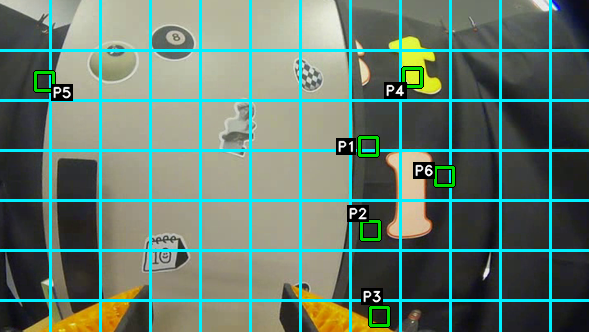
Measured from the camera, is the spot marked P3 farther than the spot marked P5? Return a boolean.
True
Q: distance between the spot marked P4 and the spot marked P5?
126 centimeters.
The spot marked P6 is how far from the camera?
83 centimeters.
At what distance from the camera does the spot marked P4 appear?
87 centimeters.
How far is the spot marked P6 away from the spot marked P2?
34 centimeters.
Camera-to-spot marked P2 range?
80 centimeters.
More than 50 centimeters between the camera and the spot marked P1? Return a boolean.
True
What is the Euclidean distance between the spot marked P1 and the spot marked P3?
66 centimeters.
